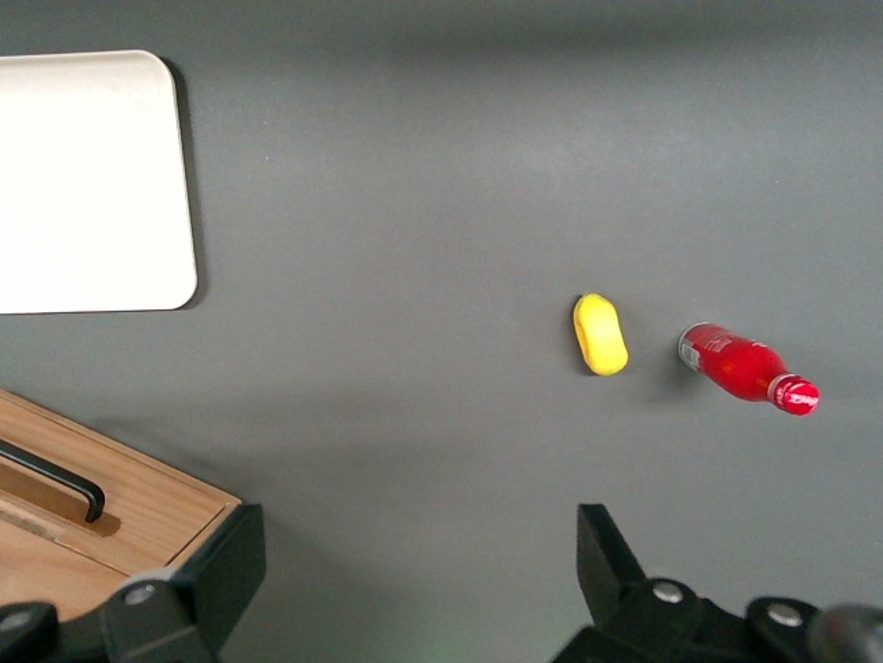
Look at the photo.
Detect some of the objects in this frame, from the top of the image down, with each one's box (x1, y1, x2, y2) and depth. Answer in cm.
white tray: [0, 51, 196, 314], 57.0 cm
red bottle: [679, 323, 820, 416], 44.6 cm
wooden drawer cabinet: [0, 391, 240, 620], 55.6 cm

